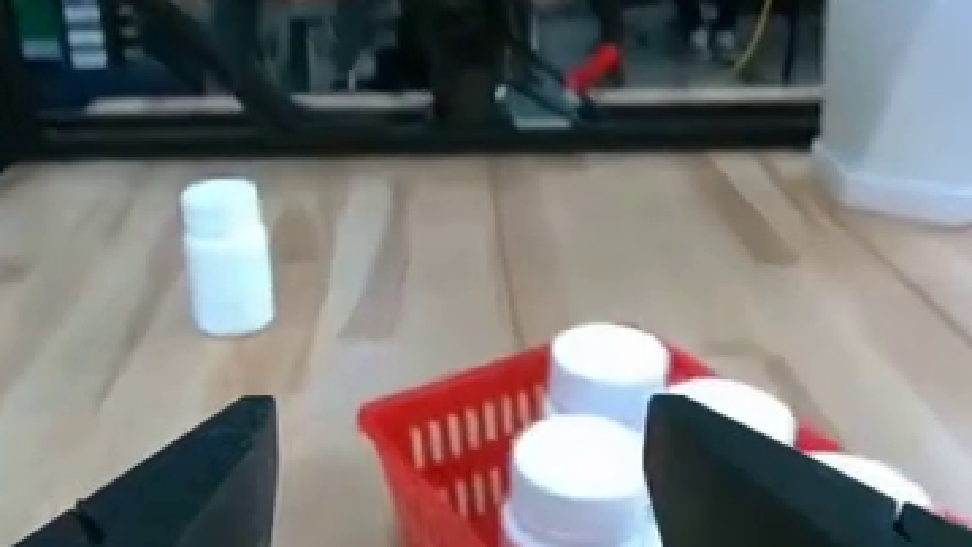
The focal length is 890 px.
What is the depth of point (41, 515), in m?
0.322
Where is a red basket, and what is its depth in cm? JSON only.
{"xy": [442, 429], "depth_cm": 29.1}
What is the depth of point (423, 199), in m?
0.597
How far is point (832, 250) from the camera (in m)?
0.505
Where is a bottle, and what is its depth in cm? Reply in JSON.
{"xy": [226, 242], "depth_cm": 41.7}
